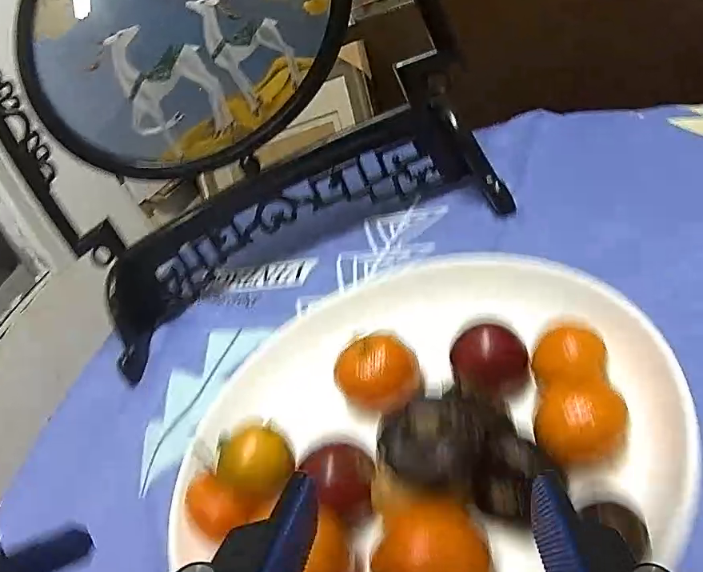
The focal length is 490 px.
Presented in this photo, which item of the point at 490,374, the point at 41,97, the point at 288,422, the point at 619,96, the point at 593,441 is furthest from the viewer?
the point at 619,96

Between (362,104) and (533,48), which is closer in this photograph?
(533,48)

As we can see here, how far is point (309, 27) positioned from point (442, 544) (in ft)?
1.260

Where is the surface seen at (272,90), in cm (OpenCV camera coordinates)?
(-7.2, -16.9, 39.8)

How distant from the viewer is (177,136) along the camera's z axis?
0.412 meters

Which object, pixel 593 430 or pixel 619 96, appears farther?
pixel 619 96

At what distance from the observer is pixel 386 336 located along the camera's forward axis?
0.258 m

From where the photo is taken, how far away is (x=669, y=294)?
0.245 metres

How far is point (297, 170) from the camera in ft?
1.436

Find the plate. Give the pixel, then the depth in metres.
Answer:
[664,374], 0.173 metres

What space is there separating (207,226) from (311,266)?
0.359ft

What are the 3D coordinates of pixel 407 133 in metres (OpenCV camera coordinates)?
(0.047, -0.139, 0.430)

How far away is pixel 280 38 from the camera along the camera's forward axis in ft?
1.235

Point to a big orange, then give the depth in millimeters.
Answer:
(432,558), 145 millimeters

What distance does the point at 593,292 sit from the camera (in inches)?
8.93

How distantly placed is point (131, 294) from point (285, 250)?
164 millimetres

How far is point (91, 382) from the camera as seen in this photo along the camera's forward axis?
1.603ft

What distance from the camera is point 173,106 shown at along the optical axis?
0.398 metres

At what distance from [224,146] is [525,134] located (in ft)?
1.009
